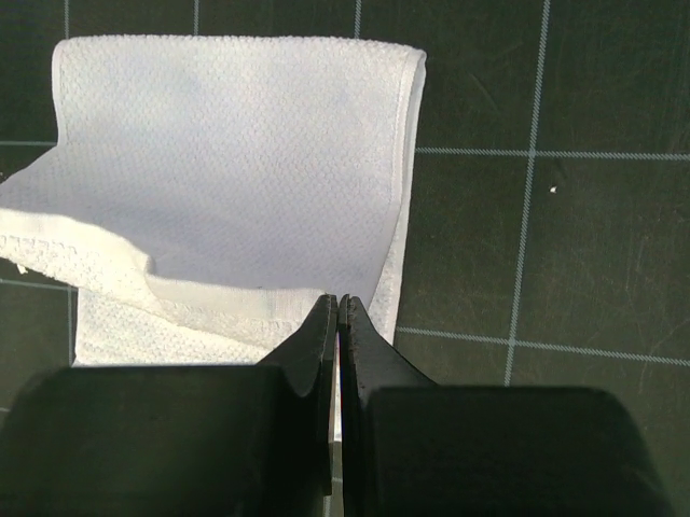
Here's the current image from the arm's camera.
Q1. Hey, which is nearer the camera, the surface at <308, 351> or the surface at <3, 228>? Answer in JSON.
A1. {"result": "surface at <308, 351>"}

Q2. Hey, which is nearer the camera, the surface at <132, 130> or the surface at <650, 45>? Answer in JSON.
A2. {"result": "surface at <650, 45>"}

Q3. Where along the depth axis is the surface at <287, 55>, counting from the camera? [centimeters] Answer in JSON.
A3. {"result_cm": 24.9}

